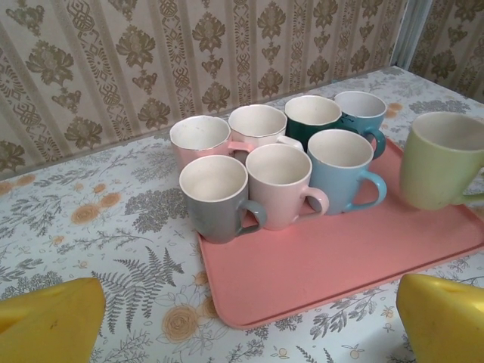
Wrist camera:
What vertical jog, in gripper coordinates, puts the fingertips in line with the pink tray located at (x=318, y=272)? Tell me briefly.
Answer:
It's 7.4 inches down in the gripper's frame.
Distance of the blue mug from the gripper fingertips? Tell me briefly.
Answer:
The fingertips are 11.1 inches from the blue mug.
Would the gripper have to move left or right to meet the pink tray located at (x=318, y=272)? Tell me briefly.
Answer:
Right for the pink tray.
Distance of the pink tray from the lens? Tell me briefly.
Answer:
Roughly 14.4 inches from the viewpoint.
